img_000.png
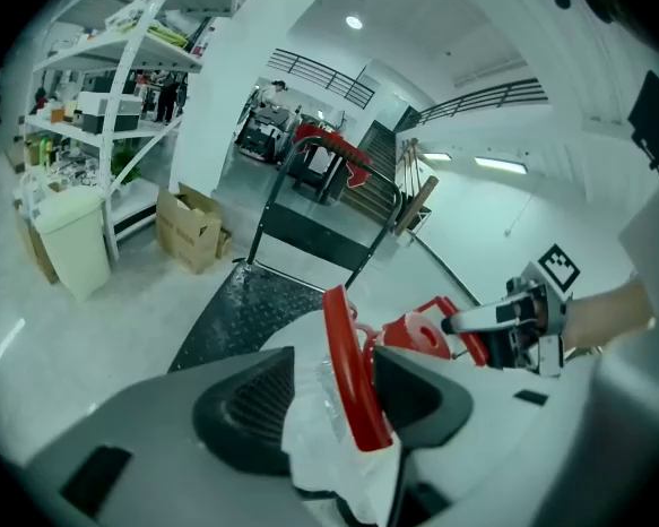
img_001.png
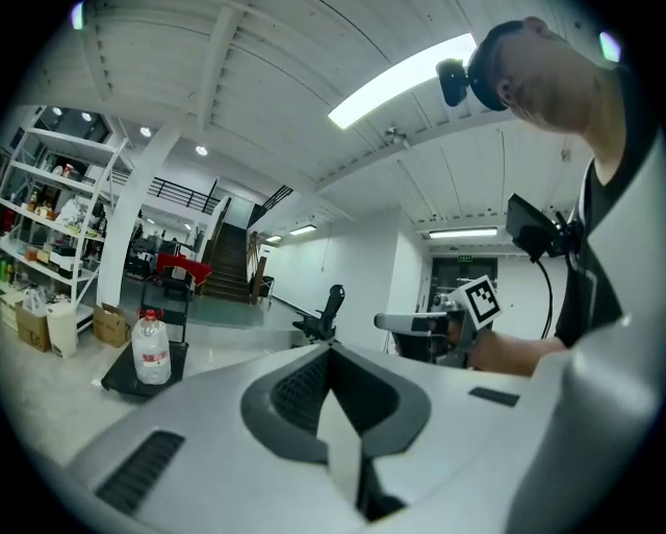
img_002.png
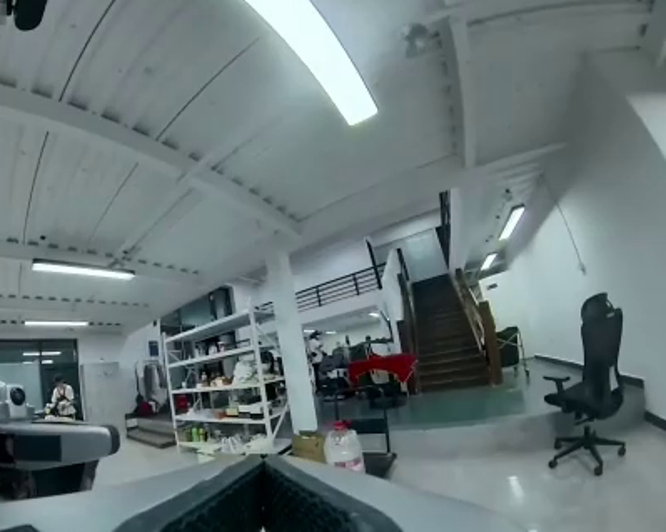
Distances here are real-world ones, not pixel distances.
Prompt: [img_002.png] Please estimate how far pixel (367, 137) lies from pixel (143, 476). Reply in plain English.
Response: My estimate is 447 cm.

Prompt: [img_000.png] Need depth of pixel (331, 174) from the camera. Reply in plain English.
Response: 221 cm or so.

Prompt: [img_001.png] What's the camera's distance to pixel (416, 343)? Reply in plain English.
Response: That's 21 cm.

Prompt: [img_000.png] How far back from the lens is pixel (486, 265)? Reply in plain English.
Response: 225 cm, roughly.

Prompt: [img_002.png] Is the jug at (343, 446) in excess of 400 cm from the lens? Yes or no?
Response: no

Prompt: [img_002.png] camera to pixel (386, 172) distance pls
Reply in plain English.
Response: It's about 275 cm away.

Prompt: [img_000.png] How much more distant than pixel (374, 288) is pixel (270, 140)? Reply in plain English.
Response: Pixel (270, 140) is 96 cm farther back.

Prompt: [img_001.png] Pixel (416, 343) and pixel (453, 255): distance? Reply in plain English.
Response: Around 505 cm.

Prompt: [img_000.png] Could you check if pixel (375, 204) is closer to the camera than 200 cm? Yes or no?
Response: no

